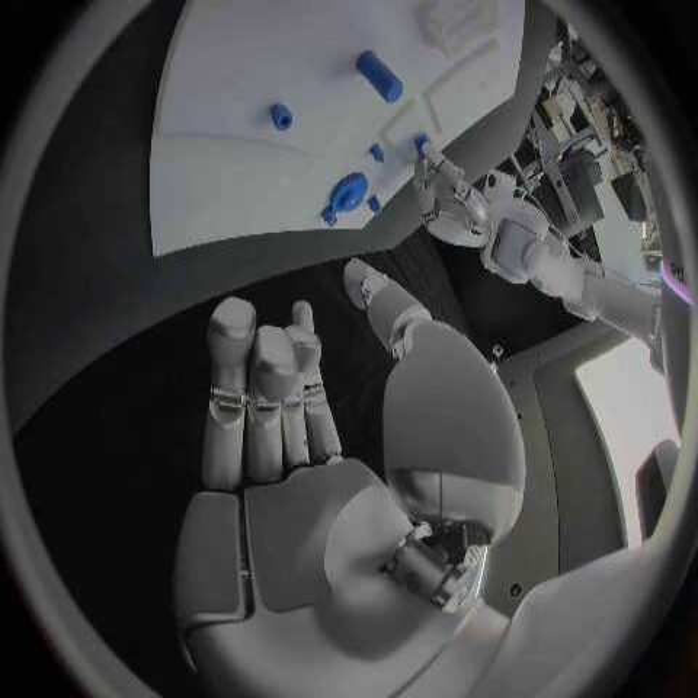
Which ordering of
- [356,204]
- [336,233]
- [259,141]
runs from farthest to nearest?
[336,233]
[356,204]
[259,141]

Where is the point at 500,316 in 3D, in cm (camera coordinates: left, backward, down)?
(-227.5, -226.5, -37.0)

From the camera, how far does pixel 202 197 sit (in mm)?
122

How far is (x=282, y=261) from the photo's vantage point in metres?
0.341

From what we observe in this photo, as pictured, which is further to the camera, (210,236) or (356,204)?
(356,204)

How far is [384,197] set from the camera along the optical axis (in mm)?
334

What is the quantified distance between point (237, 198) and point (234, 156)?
0.043m

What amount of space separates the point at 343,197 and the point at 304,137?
120 millimetres

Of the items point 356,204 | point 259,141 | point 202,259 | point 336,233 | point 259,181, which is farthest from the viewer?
point 336,233

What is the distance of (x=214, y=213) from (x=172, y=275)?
0.294 ft

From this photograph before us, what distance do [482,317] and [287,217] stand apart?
3.047m

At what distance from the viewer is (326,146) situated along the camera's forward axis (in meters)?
0.154

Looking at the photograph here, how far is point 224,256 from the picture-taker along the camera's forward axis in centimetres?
22.0

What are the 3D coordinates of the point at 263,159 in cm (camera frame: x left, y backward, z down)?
(7.0, -13.3, -13.4)

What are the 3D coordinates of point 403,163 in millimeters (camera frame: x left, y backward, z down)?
(-97, -254, -240)

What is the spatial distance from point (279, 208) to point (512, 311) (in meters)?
3.167

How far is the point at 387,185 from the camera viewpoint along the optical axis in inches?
11.68

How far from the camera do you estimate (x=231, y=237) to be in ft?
0.654

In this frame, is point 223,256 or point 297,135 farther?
point 223,256

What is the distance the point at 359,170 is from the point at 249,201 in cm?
15.2

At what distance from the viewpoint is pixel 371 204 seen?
1.010 ft

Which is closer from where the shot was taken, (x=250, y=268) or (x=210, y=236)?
(x=210, y=236)

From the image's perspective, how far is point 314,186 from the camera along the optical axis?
208 mm
